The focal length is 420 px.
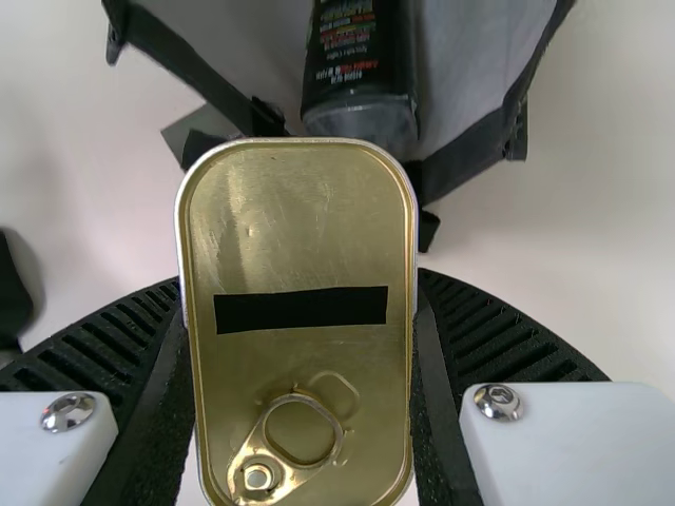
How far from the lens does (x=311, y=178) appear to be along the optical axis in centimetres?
9.7

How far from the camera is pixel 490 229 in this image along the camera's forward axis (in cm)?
28.2

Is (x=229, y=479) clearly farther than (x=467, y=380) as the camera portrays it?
Yes

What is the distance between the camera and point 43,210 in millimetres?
302

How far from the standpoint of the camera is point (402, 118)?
0.23 meters

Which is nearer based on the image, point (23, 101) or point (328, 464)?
point (328, 464)

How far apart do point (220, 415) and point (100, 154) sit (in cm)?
27.7

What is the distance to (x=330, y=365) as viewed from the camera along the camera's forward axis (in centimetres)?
10.2

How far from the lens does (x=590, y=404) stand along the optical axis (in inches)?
2.47

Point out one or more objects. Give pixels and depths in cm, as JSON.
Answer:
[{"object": "tin", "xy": [301, 237], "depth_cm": 9.9}, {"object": "bottle", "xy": [358, 69], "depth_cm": 22.2}]

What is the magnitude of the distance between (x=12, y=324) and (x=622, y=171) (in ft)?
1.44

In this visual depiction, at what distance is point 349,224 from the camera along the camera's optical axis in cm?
9.9

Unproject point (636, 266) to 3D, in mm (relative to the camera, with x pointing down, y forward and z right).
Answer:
(9, 273, 198)

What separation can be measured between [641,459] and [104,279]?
0.32 metres

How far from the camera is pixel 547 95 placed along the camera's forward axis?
0.29 metres

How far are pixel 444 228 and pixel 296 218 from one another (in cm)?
20.3

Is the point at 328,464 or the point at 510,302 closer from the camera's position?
the point at 328,464

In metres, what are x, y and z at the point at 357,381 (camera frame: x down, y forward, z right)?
(0.032, 0.102, 0.005)
